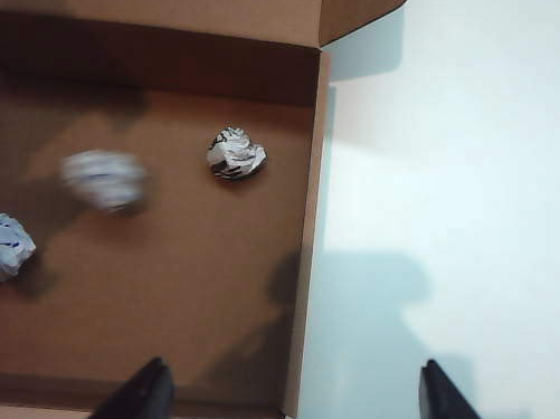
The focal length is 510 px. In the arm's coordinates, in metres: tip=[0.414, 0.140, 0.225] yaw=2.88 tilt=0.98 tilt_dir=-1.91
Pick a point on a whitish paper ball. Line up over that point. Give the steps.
Whitish paper ball: pixel (8, 245)
Going straight down, the gripper lands at: (288, 395)
Offset right in the image ≈ -0.147 m
Offset up in the image ≈ 0.068 m
Image right, in the arm's axes = (cos(yaw), sin(yaw)) = (cos(2.88), sin(2.88)) = (-0.966, 0.259)
Image up, in the arm's axes = (-sin(yaw), cos(yaw)) = (-0.259, -0.966)
Move = offset right · image right + offset up · image up = -0.147 · (-0.966, 0.259) + 0.068 · (-0.259, -0.966) = (0.124, -0.104) m
New position = tip + move = (0.414, 0.140) + (0.124, -0.104) = (0.538, 0.036) m
Distance to move = √(0.124² + (-0.104)²) = 0.162 m
Already lined up (within 0.02 m)? 0.162 ≥ 0.02, so no
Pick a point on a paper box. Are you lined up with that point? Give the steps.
Paper box: pixel (140, 32)
Going straight down, the gripper lands at: (288, 395)
Offset right in the image ≈ -0.093 m
Offset up in the image ≈ 0.181 m
Image right, in the arm's axes = (cos(yaw), sin(yaw)) = (cos(2.88), sin(2.88)) = (-0.966, 0.259)
Image up, in the arm's axes = (-sin(yaw), cos(yaw)) = (-0.259, -0.966)
Move = offset right · image right + offset up · image up = -0.093 · (-0.966, 0.259) + 0.181 · (-0.259, -0.966) = (0.043, -0.199) m
New position = tip + move = (0.414, 0.140) + (0.043, -0.199) = (0.457, -0.059) m
Distance to move = √(0.043² + (-0.199)²) = 0.204 m
Lined up (within 0.02 m)? 0.204 ≥ 0.02, so no
